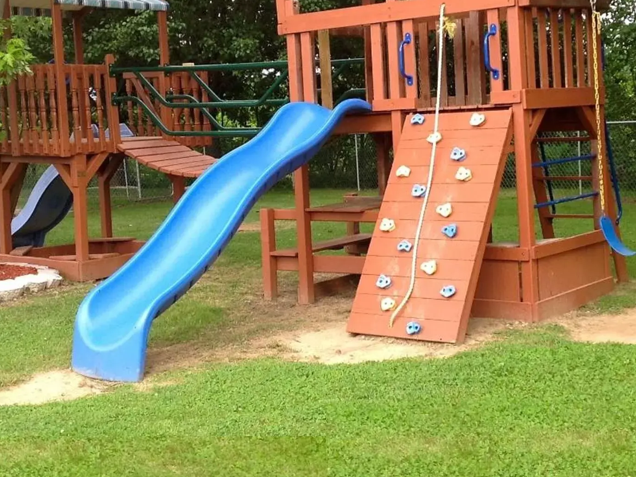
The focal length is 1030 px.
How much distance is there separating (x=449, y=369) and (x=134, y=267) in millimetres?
2821

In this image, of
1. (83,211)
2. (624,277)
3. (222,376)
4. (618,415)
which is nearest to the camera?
(618,415)

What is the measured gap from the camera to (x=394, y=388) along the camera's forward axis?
616cm

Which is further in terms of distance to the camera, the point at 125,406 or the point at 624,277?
the point at 624,277

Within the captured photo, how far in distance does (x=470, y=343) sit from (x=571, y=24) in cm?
334

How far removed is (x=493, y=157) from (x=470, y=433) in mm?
3222

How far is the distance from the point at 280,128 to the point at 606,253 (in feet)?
10.3

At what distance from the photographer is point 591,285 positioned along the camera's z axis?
28.9 ft

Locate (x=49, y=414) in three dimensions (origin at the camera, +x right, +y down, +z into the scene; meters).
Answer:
(-1.55, 1.02, 6.14)

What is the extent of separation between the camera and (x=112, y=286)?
7.97 meters

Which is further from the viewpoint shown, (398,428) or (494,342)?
(494,342)

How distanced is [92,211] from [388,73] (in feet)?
40.0

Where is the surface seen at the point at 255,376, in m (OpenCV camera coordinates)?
(-0.40, 0.88, 6.71)

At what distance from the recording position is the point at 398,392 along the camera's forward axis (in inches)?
239

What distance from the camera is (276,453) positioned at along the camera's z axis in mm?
5164

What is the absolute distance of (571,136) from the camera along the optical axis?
9951 millimetres

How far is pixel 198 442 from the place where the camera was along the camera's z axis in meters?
5.42

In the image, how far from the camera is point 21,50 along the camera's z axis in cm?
962

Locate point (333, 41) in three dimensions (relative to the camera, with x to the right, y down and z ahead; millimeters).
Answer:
(340, -4255, 22160)

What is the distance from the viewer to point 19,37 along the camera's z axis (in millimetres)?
11205

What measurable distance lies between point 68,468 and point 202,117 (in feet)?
32.7

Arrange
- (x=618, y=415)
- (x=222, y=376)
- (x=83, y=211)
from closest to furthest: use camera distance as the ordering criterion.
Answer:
(x=618, y=415), (x=222, y=376), (x=83, y=211)

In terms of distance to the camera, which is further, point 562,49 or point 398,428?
point 562,49
